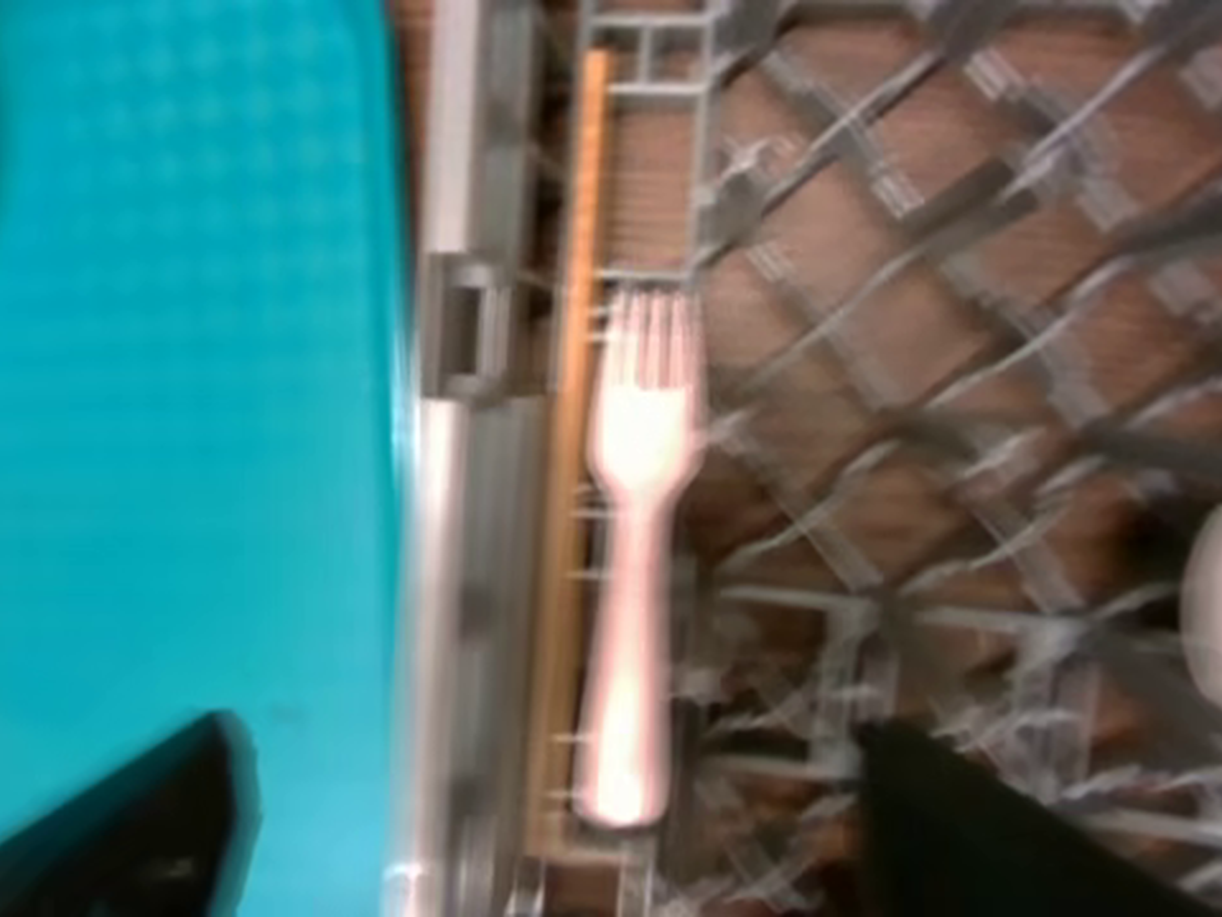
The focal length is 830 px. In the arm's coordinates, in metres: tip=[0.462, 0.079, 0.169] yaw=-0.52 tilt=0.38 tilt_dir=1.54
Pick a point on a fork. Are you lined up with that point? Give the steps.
Fork: pixel (650, 373)
Spot straight below the gripper: (641, 542)
Error right in the picture ~ 0.002 m
Error up in the picture ~ 0.044 m
Picture right, in the arm's axes = (cos(yaw), sin(yaw)) = (cos(-0.52), sin(-0.52)) = (0.868, -0.497)
Picture up, in the arm's axes = (-sin(yaw), cos(yaw)) = (0.497, 0.868)
Move = error right * picture right + error up * picture up = 0.002 * (0.868, -0.497) + 0.044 * (0.497, 0.868) = (0.024, 0.037) m
Target = tip + move = (0.462, 0.079) + (0.024, 0.037) = (0.486, 0.116) m
Length of the move = sqrt(0.024**2 + 0.037**2) = 0.044 m
Lined up (within 0.02 m)? 0.044 >= 0.02, so no
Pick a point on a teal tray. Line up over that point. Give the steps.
Teal tray: pixel (75, 495)
Spot straight below the gripper: (641, 542)
Error right in the picture ~ -0.214 m
Error up in the picture ~ -0.001 m
Picture right, in the arm's axes = (cos(yaw), sin(yaw)) = (cos(-0.52), sin(-0.52)) = (0.868, -0.497)
Picture up, in the arm's axes = (-sin(yaw), cos(yaw)) = (0.497, 0.868)
Move = error right * picture right + error up * picture up = -0.214 * (0.868, -0.497) + (-0.001) * (0.497, 0.868) = (-0.186, 0.105) m
Target = tip + move = (0.462, 0.079) + (-0.186, 0.105) = (0.276, 0.184) m
Length of the move = sqrt((-0.186)**2 + 0.105**2) = 0.214 m
Lined up before the move (within 0.02 m)? 0.214 >= 0.02, so no
